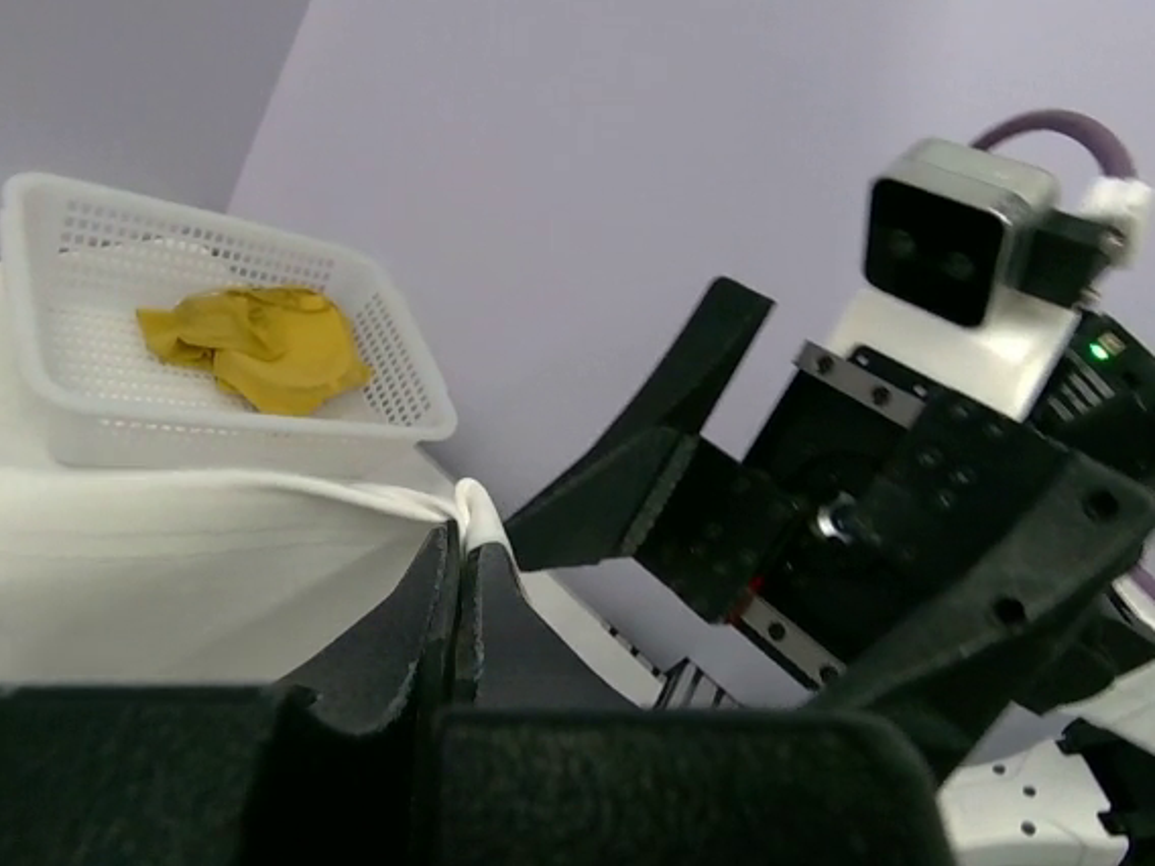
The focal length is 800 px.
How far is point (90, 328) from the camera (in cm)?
69.7
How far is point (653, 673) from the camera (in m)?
0.81
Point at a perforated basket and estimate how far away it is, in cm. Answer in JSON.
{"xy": [90, 253], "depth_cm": 70.0}
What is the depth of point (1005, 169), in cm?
20.8
